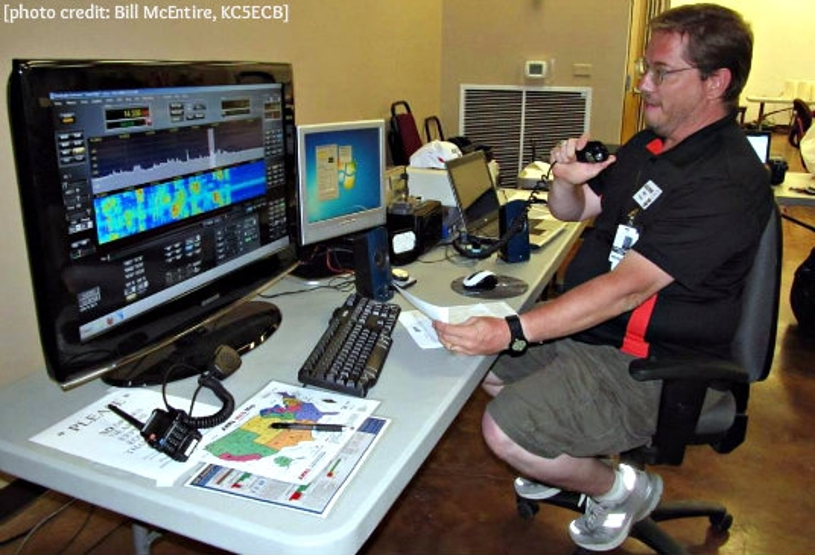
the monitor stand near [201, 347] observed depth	1.95 metres
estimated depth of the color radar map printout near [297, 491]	1.53 metres
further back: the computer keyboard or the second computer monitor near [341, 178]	the second computer monitor
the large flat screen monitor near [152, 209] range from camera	1.81 metres
